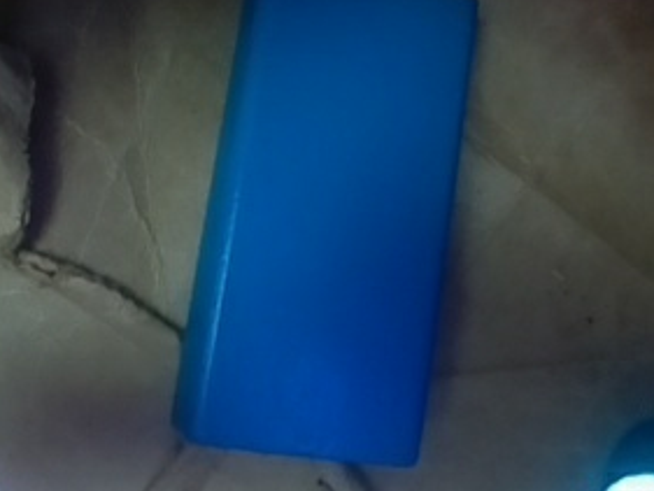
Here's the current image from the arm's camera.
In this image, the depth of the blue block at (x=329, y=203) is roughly 9.3 cm.
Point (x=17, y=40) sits 10.6 cm from the camera.
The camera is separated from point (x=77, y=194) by 10.7 cm.
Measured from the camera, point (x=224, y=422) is 9.0 cm away.
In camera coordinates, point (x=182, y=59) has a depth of 10.9 cm.
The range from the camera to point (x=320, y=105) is 9.3 cm.
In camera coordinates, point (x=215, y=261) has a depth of 9.3 cm.
